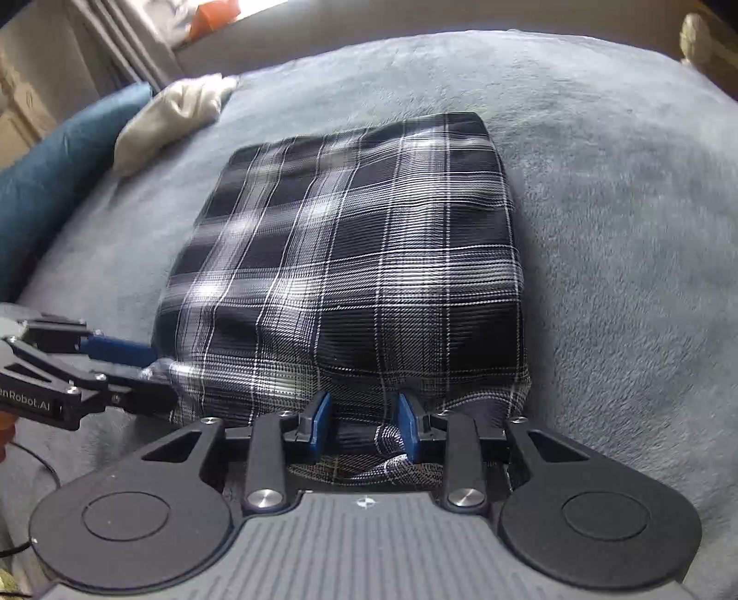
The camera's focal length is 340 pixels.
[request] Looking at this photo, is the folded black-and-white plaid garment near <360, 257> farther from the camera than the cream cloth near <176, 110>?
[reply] no
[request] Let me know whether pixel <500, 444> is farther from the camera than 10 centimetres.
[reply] no
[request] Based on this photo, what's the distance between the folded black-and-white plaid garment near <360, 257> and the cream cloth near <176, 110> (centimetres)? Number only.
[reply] 50.7
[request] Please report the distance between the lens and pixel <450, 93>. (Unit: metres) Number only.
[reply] 0.294
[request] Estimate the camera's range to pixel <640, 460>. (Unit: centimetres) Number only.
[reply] 10.4
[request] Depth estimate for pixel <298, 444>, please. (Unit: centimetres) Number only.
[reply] 8.7
